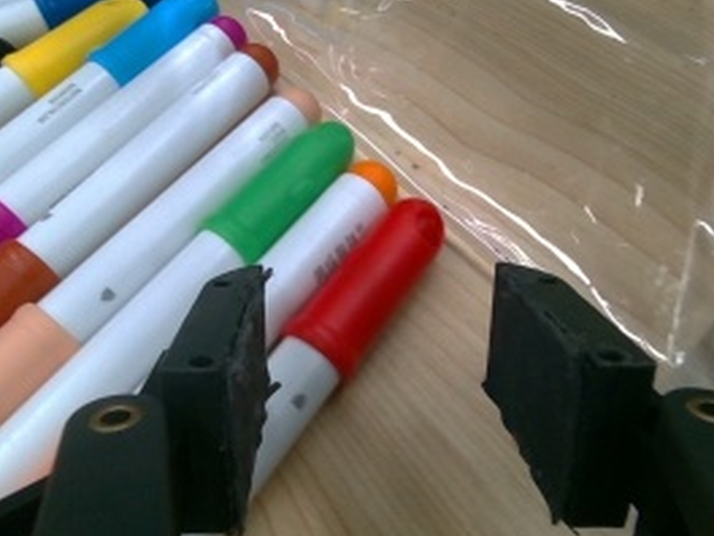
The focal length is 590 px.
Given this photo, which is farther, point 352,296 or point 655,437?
point 352,296

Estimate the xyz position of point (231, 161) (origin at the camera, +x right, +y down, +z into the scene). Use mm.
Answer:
(-32, -27, 147)

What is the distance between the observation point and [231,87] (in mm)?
163

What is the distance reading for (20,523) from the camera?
2.29 inches

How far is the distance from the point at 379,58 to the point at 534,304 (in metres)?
0.130

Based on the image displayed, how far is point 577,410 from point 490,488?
57mm

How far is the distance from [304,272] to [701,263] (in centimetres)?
9.8

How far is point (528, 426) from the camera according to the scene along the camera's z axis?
0.269ft

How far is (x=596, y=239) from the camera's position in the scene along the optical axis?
15.1cm

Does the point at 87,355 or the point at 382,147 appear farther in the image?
the point at 382,147

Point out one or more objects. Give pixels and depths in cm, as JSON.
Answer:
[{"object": "red marker", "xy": [355, 299], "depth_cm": 12.8}]

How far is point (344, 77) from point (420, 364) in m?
0.097

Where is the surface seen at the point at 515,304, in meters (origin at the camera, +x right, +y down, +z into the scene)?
(0.023, 0.005, 0.086)

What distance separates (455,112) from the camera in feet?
0.575

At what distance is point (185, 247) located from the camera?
0.444ft

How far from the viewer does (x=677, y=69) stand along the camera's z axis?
0.608ft

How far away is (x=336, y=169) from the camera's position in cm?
15.0

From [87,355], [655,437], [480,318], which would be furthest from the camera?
[480,318]
